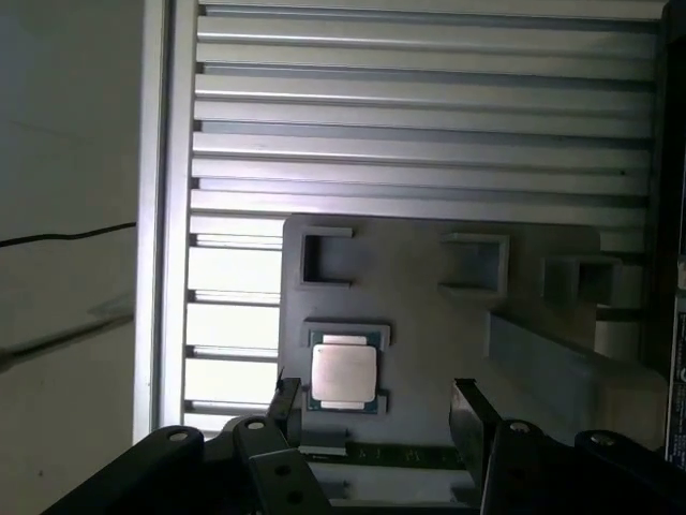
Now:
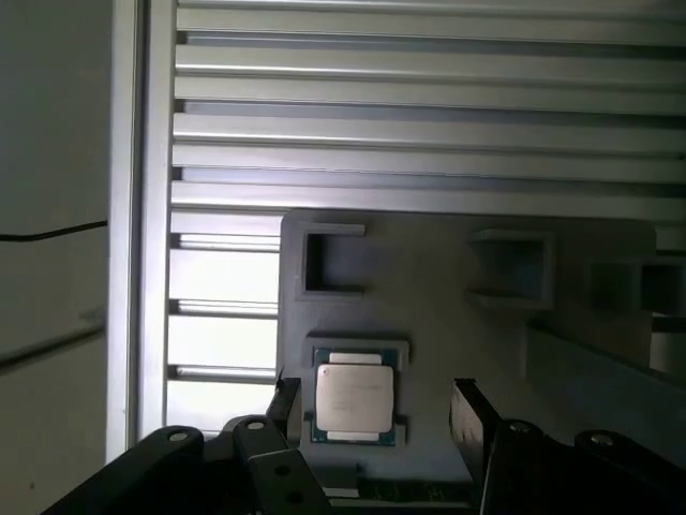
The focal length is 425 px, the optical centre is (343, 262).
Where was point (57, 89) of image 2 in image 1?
[68, 92]
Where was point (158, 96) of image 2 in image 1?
[179, 117]
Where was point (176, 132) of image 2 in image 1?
[195, 148]
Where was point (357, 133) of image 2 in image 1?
[348, 150]
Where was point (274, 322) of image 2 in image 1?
[277, 309]
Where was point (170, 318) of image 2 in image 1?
[189, 305]
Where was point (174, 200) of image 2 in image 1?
[193, 205]
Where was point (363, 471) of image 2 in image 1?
[351, 436]
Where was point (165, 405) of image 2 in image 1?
[184, 379]
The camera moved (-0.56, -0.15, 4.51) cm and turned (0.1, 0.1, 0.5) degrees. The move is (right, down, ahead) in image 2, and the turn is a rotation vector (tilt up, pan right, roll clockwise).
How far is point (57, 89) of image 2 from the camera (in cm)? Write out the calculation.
Match in image 1: (68, 92)
Lens distortion: small
Corrected for the turn = (68, 92) rotated by (-0.1, -0.1, -0.5) degrees = (66, 95)
Shift in x = 66 - 57 = 9 px, too small to triangulate
Depth by eye ≈ 106.7 cm
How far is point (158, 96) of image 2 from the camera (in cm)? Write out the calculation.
Match in image 1: (179, 117)
Lens distortion: small
Corrected for the turn = (179, 117) rotated by (-0.1, -0.1, -0.5) degrees = (177, 119)
Shift in y = 119 - 96 = 23 px
Pixels from centre = 119 - 262 = -143 px
Depth = (focal length × move down - pixels from centre × move ahead) / shift = (425 × (-0.15) - (-143) × 4.51) / 23 = (-63.75 - (-644.93)) / 23 = 581.18 / 23 = 25.3 cm
